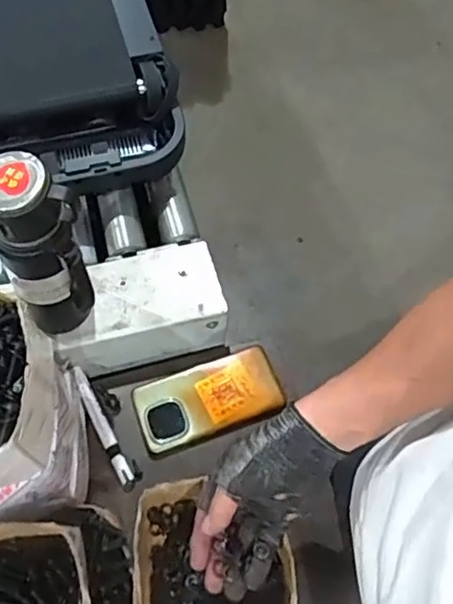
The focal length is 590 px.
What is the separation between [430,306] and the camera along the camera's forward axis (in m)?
0.475

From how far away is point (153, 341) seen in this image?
0.725 meters

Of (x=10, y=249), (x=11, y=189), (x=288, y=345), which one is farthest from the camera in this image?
(x=288, y=345)

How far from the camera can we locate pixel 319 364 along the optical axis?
4.935 feet

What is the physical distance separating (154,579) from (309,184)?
4.128 ft

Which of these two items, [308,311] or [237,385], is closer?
[237,385]

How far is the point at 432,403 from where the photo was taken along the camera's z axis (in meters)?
0.484

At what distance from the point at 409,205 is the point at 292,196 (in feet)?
1.143

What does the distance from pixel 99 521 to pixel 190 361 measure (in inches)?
8.54

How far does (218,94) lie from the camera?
2.003m

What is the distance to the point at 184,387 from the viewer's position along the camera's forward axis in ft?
2.307

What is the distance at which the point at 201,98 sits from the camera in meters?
1.958

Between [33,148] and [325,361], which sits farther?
[325,361]

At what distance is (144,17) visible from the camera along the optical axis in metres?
0.805

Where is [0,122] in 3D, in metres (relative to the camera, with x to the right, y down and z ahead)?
(-0.307, -0.243, 0.745)

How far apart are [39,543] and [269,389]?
0.300m

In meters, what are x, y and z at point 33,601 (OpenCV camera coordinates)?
(-0.161, 0.240, 0.509)

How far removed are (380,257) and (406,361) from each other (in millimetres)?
1281

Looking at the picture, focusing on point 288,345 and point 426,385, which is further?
point 288,345

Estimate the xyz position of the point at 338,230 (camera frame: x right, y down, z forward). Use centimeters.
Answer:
(31.2, -21.2, 169.9)

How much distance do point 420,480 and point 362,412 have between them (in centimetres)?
6.3

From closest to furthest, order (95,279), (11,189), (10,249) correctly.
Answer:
(11,189), (10,249), (95,279)

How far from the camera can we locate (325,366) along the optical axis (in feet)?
4.963
